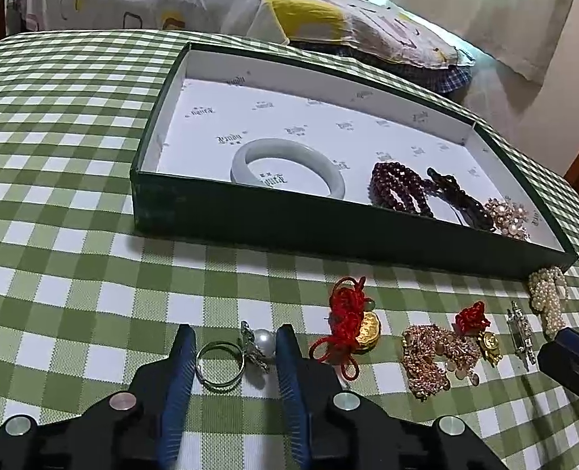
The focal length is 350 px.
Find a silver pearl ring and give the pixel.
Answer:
[230, 357]

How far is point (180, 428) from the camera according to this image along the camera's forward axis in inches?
2.87

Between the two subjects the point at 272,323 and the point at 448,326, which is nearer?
the point at 272,323

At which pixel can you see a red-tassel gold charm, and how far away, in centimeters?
[349,323], 13.8 centimeters

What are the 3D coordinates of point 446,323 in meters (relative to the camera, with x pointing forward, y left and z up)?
(0.171, -0.086, -0.046)

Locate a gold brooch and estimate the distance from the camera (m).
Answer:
[506, 218], 0.261 m

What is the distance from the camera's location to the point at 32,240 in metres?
0.129

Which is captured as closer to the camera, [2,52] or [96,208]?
[96,208]

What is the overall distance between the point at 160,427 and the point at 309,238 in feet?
0.381

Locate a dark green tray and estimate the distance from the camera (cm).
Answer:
[293, 226], 15.8 cm

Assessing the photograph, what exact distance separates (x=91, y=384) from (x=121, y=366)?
13 mm

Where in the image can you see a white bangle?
(286, 166)

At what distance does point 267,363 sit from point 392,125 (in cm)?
29.2

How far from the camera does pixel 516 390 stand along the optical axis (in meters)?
0.152

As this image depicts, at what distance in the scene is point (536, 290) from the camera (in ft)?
0.679

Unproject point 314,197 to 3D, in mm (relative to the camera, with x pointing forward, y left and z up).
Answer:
(147, -11, 16)

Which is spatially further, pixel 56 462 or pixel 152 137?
pixel 152 137

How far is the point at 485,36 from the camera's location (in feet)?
4.229

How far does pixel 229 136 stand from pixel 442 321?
0.580ft

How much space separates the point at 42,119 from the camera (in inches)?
7.71

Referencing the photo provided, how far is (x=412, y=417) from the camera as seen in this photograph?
128 mm

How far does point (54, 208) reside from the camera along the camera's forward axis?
0.146 m
